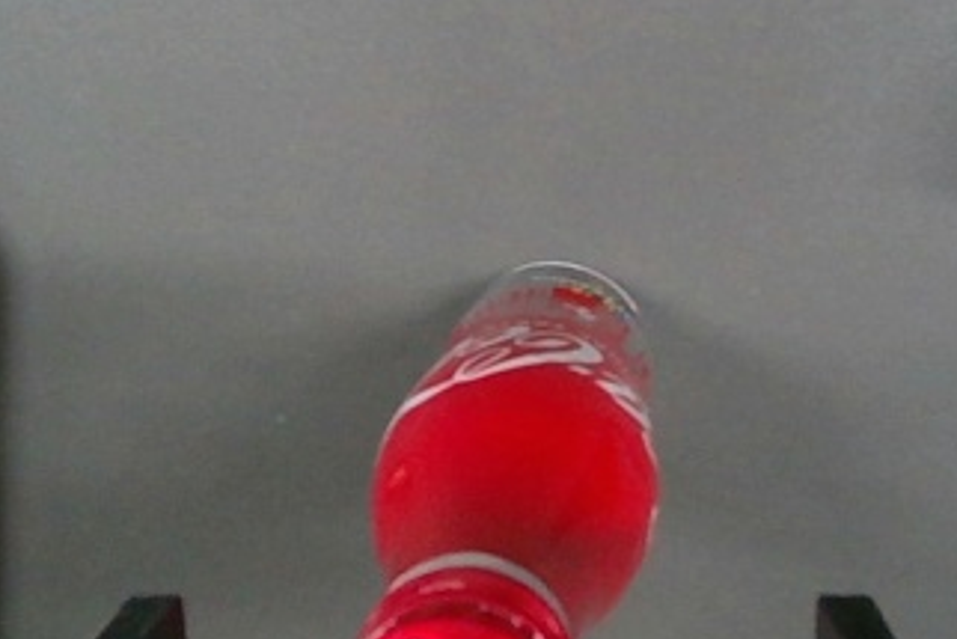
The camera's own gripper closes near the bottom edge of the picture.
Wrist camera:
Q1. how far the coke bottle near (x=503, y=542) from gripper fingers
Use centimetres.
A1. 1.1 centimetres

